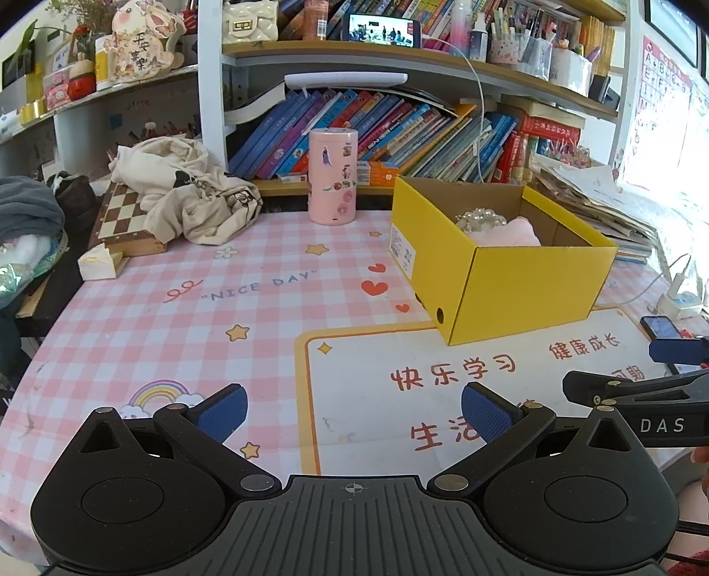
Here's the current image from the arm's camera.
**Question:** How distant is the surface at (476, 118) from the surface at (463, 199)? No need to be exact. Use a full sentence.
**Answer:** A string stretched from the surface at (463, 199) to the surface at (476, 118) would measure 318 mm.

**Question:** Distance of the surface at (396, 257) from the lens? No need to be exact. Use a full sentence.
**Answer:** Measured from the camera, the surface at (396, 257) is 470 mm away.

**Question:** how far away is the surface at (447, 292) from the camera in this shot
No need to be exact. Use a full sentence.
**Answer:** The distance between the lens and the surface at (447, 292) is 332 mm.

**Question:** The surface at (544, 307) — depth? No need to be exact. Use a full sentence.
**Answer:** The camera is separated from the surface at (544, 307) by 344 mm.

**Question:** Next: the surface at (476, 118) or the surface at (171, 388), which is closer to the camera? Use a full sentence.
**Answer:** Looking at the surface at (476, 118) and the surface at (171, 388), the camera sits closer to the surface at (171, 388).

